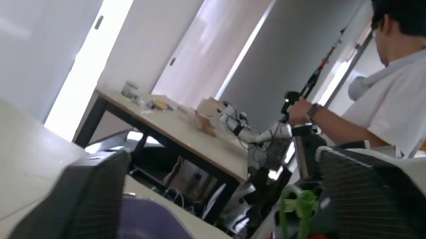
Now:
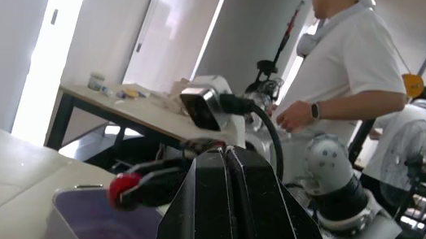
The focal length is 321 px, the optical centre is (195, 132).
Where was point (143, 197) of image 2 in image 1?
moved
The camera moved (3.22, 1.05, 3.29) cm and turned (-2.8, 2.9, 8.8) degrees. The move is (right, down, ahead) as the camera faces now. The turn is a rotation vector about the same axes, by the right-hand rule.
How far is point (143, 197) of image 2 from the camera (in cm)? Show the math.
Same point in image 1: it moved, so can't triangulate
Depth ≈ 23.8 cm
